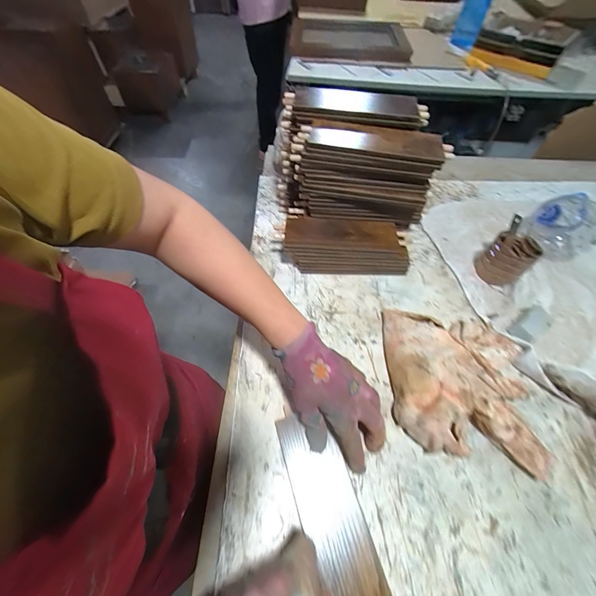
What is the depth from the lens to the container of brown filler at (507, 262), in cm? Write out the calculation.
Edges: (484, 281), (531, 238)
Actual span across the view ≈ 10.6 cm
Span in the image = √((531 - 484)² + (281 - 238)²) = 64 px
Focal length ≈ 280 px
Depth = focal length × actual span / span in the image = 280 × 10.6 / 64 = 46.4 cm
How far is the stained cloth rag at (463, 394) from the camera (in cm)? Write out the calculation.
Edges: (383, 311), (545, 479)
Actual span across the view ≈ 30.8 cm
Span in the image = √((545 - 383)² + (479 - 311)²) = 233 px
Depth = focal length × actual span / span in the image = 280 × 30.8 / 233 = 37.0 cm
